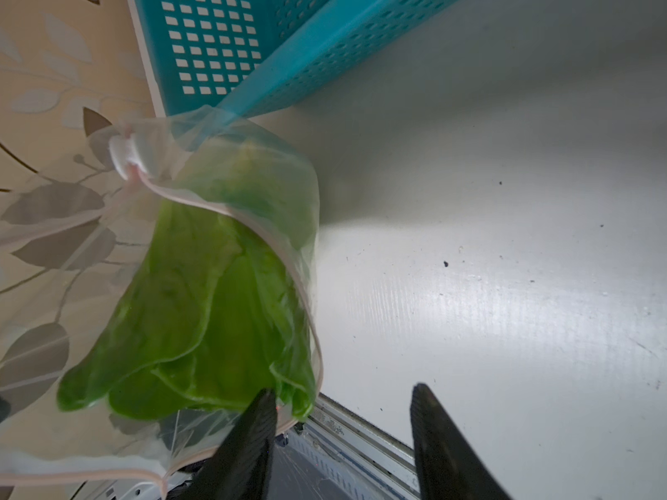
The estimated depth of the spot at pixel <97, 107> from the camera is 558 millimetres.
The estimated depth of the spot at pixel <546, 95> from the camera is 149 millimetres.
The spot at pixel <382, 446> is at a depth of 315 millimetres.
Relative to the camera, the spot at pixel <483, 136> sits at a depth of 174 millimetres.
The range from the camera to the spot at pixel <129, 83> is 588 millimetres.
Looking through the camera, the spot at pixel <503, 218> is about 177 millimetres away.
